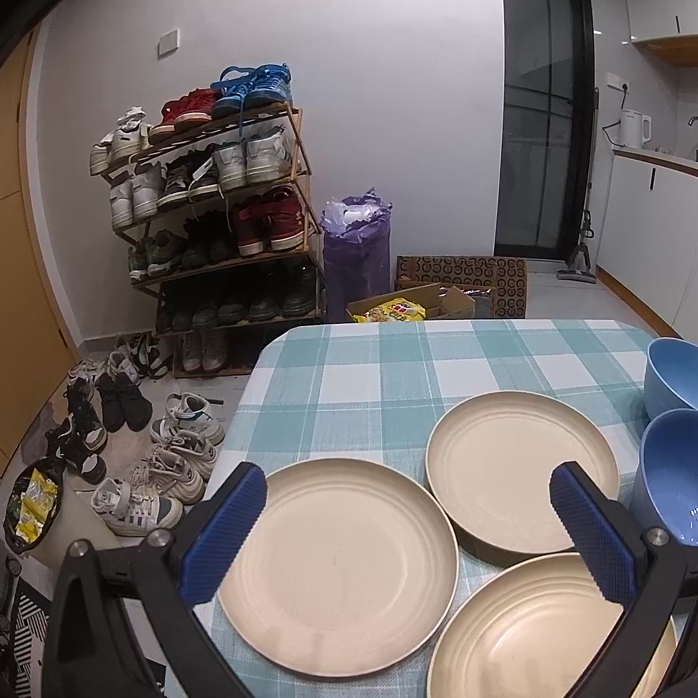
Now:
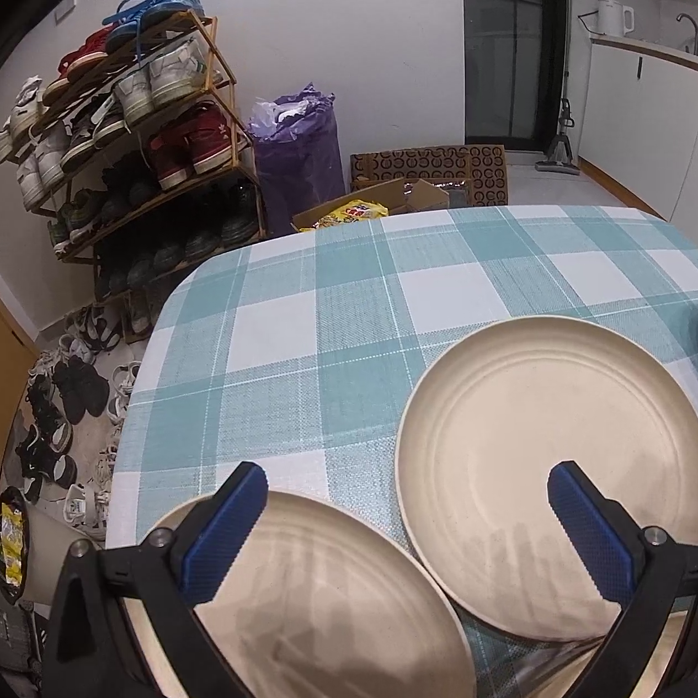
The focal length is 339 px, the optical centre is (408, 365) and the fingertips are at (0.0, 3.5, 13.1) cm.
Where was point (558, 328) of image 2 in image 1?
[528, 399]
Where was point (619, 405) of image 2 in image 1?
[563, 447]
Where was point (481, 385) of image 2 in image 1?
[475, 428]
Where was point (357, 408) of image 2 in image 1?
[404, 432]
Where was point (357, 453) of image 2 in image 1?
[402, 454]
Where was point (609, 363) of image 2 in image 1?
[561, 423]
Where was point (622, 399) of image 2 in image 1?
[565, 444]
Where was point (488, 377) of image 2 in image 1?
[479, 424]
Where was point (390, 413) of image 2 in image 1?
[422, 436]
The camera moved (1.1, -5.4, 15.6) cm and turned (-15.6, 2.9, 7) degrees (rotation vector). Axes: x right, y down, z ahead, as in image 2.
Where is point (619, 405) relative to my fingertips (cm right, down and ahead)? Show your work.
In image 1: (563, 447)
Lens distortion: too large to triangulate
Estimated depth ≈ 19.4 cm
Right of the camera ≈ 14.1 cm
Down from the camera ≈ 2.7 cm
From the fingertips = (right, down, depth) - fingertips = (14.1, 2.7, 19.4) - (0.0, 3.5, 13.1) = (14.1, -0.8, 6.3) cm
Between the fingers? no
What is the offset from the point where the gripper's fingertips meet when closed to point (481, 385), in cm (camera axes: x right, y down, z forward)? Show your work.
In image 1: (475, 428)
Lens distortion: small
Without the rotation = (475, 428) rotated by (15.6, -2.9, -7) degrees = (458, 328)
Shift in y = 328 - 385 = -57 px
Pixels from centre = 328 - 365 = -37 px
Depth = (focal length · move down - pixels from centre · move ahead) / shift = (339 · (-5.4) - (-37) · 15.6) / (-57) = (-1830.6 - (-577.2)) / (-57) = -1253.4 / (-57) = 22.0 cm
Right of the camera = (x - centre x) · depth / focal length = (481 - 408) · 22.0 / 339 = 4.7 cm
Down from the camera = (y - centre y) · depth / focal length = (385 - 365) · 22.0 / 339 = 1.3 cm
From the fingertips = (right, down, depth) - fingertips = (4.7, 1.3, 22.0) - (0.0, 3.5, 13.1) = (4.7, -2.2, 8.9) cm
Between the fingers? no
